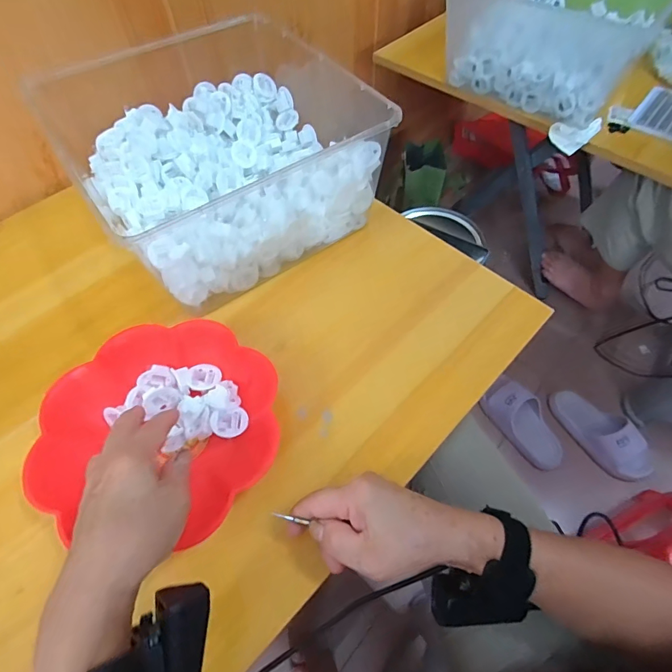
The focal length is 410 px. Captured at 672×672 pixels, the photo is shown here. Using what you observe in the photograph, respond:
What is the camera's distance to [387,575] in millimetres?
269

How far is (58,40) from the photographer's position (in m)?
0.497

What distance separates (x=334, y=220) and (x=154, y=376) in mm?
256

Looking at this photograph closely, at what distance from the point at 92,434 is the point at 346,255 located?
1.062 ft

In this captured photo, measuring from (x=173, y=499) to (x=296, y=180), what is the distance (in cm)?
39.2

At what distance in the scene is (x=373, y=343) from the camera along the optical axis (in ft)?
1.448

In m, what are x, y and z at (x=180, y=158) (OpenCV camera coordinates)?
(-0.188, -0.216, 0.506)

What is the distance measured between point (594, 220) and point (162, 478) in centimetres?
88.1

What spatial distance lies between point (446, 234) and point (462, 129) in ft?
2.537

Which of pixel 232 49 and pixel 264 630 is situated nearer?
pixel 264 630

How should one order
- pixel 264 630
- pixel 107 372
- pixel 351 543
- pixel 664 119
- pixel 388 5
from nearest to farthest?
pixel 351 543 → pixel 264 630 → pixel 107 372 → pixel 664 119 → pixel 388 5

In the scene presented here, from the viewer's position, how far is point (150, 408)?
389 millimetres

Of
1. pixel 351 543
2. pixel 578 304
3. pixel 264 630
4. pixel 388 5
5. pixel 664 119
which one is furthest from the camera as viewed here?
pixel 578 304

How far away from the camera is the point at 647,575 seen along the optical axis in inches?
11.38

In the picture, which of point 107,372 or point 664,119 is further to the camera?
point 664,119

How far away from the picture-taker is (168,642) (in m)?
0.249

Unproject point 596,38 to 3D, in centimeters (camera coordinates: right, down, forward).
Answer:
(37.1, -42.4, 57.6)

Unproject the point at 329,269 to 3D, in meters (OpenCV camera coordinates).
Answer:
(-0.007, -0.080, 0.493)

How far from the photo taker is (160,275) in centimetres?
39.4

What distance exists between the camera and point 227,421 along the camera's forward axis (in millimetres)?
375

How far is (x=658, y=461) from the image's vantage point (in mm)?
910
